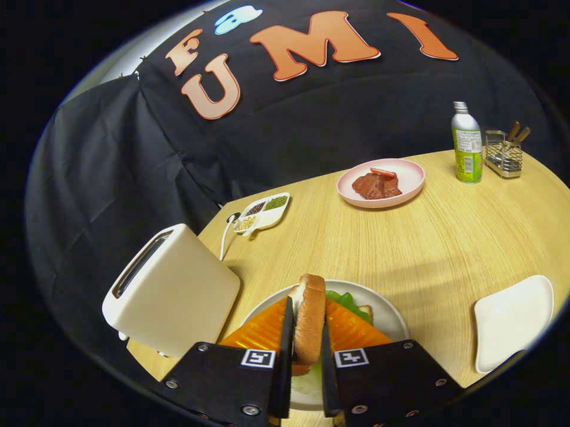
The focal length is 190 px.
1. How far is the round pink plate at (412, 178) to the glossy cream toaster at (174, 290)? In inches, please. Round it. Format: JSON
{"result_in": 21}
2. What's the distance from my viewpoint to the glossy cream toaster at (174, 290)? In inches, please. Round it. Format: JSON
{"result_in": 8}
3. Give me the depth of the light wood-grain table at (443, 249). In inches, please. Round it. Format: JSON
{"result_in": 8}
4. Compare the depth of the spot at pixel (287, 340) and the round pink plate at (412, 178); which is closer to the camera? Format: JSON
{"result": "spot at pixel (287, 340)"}
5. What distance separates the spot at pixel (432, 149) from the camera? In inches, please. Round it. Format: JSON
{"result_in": 20}
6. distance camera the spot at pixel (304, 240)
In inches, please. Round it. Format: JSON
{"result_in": 15}
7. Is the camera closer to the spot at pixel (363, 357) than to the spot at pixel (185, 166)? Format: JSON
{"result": true}
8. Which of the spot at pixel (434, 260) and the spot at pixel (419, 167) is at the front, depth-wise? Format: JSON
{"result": "spot at pixel (434, 260)"}
